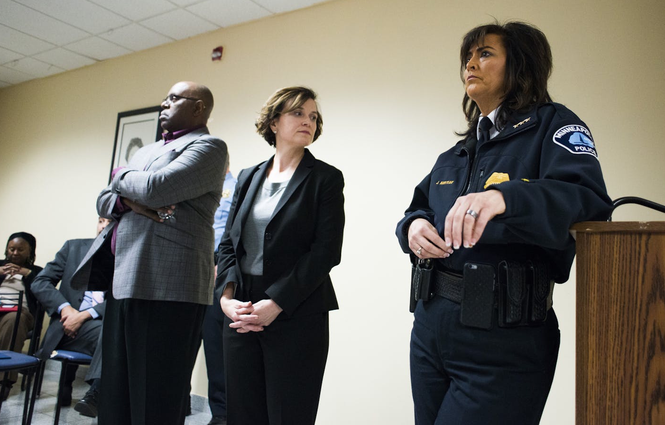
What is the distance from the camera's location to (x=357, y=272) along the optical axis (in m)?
3.39

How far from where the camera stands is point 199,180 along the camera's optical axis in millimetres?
1922

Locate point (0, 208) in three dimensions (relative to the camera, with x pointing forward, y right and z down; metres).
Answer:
(6.19, -3.95, -0.04)

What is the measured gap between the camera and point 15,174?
6089mm

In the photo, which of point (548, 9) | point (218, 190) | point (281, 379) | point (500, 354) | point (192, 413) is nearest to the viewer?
point (500, 354)

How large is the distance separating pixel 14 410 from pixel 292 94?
288cm

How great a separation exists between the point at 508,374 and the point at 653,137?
205 centimetres

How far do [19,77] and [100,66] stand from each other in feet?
4.72

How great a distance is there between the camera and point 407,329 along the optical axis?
10.2 feet

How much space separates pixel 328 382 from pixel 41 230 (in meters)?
3.89

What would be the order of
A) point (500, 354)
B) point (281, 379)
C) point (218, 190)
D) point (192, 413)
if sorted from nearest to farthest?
point (500, 354) < point (281, 379) < point (218, 190) < point (192, 413)

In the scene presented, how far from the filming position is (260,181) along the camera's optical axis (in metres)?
1.94

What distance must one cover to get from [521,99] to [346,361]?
2438 mm

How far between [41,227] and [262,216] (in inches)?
186

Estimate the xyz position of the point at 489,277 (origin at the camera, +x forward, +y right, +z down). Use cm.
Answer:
(107, 32, 13)

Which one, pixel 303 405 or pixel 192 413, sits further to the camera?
pixel 192 413

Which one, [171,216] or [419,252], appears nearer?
[419,252]

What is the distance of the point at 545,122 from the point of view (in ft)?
3.78

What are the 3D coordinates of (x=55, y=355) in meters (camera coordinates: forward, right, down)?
(3.11, -1.66, 0.85)

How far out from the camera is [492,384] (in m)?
1.04

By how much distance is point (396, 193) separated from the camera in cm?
327

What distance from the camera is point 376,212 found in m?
3.35

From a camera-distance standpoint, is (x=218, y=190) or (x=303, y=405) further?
(x=218, y=190)
